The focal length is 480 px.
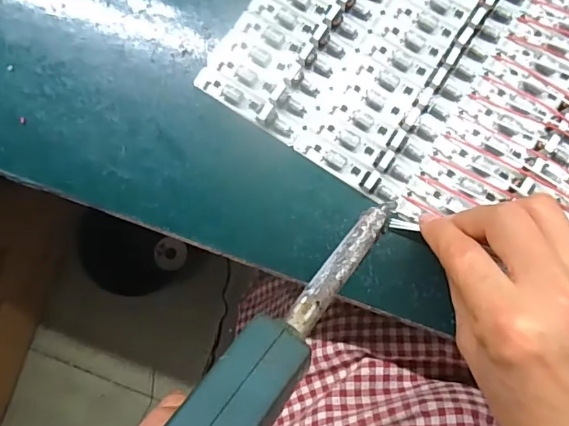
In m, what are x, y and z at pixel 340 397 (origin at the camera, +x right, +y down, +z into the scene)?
(0.041, 0.133, 0.356)

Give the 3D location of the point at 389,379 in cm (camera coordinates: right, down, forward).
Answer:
(7.9, 12.3, 36.4)

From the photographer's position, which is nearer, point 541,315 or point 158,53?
point 541,315

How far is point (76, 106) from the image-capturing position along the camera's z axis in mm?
307

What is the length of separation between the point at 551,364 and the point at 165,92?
252mm

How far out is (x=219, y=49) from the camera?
30.1 centimetres

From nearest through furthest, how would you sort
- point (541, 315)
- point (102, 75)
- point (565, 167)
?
point (541, 315) → point (565, 167) → point (102, 75)

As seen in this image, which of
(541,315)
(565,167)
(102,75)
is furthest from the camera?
(102,75)

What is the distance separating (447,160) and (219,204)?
0.462 ft

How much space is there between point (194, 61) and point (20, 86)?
112 millimetres

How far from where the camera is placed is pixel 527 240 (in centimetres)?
21.1

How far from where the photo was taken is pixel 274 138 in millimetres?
294

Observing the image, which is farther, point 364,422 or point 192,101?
point 364,422

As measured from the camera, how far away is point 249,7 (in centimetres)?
30.1

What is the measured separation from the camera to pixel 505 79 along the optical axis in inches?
11.25

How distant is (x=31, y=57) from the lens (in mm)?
310

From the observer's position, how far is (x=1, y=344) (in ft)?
3.00

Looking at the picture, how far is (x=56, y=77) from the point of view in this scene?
309mm

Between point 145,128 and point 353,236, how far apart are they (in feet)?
0.50

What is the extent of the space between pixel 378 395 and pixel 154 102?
0.848ft

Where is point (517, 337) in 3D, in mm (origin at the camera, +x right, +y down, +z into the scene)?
(93, 49, 190)

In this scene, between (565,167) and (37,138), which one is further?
(37,138)

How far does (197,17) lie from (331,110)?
105 millimetres
